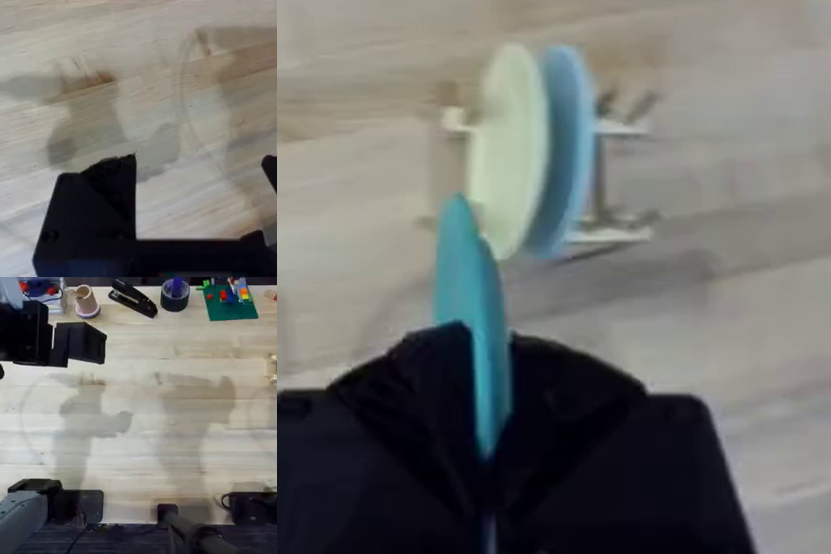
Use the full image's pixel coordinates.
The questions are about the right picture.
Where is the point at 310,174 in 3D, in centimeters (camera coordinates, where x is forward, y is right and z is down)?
(45.9, -14.8, -6.2)

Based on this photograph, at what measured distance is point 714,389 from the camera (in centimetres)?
50.1

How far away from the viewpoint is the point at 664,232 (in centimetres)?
50.5

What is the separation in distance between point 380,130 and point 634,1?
0.189 m

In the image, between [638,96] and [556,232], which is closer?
[556,232]

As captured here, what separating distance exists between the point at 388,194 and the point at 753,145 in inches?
9.47

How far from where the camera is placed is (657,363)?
494 millimetres

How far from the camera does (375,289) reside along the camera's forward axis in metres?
0.460

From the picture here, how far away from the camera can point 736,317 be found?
0.510m

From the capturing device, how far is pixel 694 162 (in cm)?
51.5

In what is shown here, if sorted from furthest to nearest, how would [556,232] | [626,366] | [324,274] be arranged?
[626,366], [324,274], [556,232]

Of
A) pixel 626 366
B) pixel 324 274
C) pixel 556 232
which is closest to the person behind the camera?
pixel 556 232

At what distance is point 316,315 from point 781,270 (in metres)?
0.297

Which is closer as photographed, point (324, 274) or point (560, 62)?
point (560, 62)

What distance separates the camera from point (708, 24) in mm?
529

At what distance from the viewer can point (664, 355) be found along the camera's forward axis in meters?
0.496

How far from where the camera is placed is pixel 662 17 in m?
0.521

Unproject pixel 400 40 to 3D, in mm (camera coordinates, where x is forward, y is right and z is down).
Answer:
(481, -96, -147)

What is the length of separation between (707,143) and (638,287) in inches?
4.19

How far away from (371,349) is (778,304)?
0.858ft

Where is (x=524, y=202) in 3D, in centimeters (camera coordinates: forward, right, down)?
(38.1, -1.5, -3.6)

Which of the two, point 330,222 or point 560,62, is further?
point 330,222

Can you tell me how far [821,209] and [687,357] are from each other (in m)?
0.136
